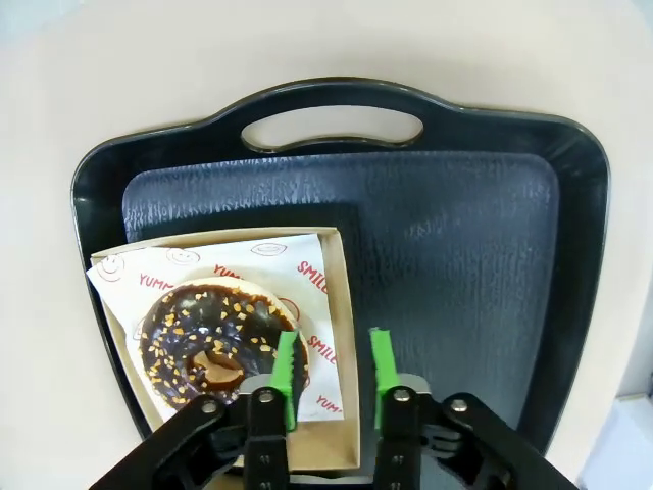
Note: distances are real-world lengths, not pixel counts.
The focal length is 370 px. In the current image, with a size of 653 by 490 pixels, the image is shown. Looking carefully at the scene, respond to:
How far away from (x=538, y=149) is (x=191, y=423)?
194 mm

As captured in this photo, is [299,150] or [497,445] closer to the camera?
[497,445]

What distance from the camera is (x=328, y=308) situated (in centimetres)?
16.8

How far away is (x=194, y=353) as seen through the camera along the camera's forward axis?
0.152 metres

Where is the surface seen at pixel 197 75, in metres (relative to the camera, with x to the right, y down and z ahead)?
(-0.069, -0.092, 0.168)

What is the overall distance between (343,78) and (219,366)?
0.438 feet

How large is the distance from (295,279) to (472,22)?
0.156m

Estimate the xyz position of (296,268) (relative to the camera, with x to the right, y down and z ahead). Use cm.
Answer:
(-1.5, 0.7, 16.1)

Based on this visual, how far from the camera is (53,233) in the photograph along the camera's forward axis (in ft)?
0.652

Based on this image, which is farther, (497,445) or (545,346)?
(545,346)

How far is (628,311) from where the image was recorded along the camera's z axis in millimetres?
201

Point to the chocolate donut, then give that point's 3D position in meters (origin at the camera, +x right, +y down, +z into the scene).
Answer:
(209, 337), at (-0.052, 0.036, 0.151)

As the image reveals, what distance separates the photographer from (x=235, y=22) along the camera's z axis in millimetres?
158

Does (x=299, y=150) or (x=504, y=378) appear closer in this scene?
(x=299, y=150)

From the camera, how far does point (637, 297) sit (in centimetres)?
19.7

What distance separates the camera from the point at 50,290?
0.695 ft

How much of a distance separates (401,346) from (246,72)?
0.560 feet

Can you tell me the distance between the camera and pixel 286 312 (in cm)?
15.2
